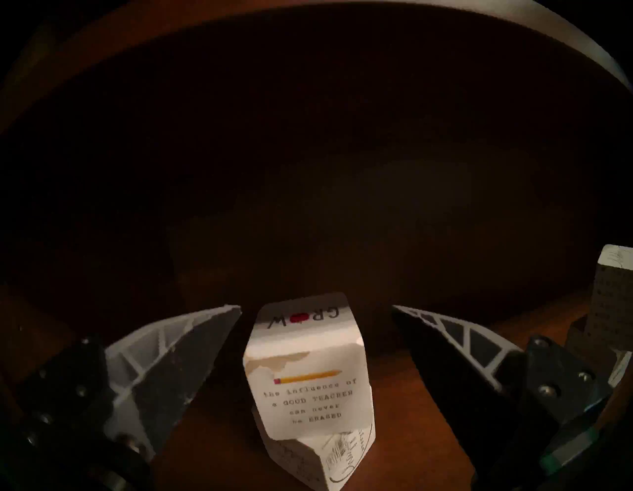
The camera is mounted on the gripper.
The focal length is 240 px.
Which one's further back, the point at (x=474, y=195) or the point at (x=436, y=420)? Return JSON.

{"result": "point at (x=474, y=195)"}

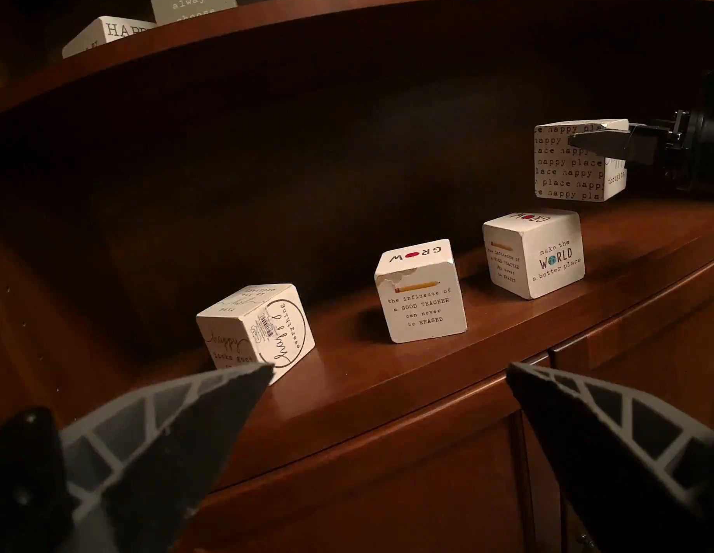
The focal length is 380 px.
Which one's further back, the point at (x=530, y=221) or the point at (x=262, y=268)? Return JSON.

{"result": "point at (x=262, y=268)"}

